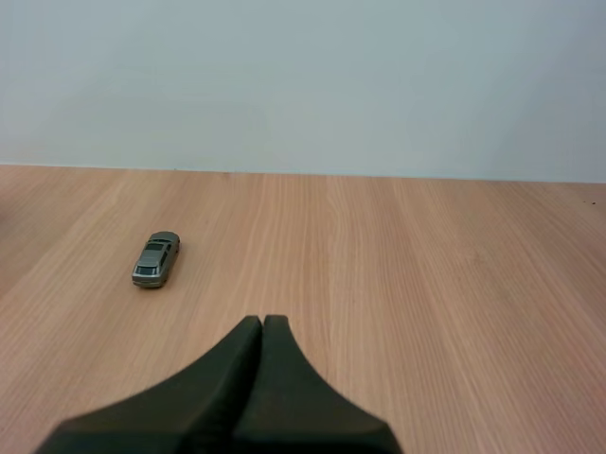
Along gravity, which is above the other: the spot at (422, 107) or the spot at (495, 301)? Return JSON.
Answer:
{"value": "spot at (422, 107)"}
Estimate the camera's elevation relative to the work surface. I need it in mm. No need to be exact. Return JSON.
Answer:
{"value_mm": 222}
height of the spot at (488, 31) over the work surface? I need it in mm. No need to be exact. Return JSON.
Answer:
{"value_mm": 174}
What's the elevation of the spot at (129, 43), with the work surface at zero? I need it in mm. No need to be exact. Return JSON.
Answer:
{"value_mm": 154}
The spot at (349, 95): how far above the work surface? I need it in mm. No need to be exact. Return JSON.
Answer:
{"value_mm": 103}
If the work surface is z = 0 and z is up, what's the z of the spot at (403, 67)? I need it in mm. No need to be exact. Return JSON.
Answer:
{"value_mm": 136}
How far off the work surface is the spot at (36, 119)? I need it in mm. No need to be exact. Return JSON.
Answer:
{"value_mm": 65}
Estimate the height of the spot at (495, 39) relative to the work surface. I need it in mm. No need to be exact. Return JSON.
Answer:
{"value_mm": 168}
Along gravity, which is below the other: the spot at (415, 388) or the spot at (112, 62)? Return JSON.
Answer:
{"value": "spot at (415, 388)"}
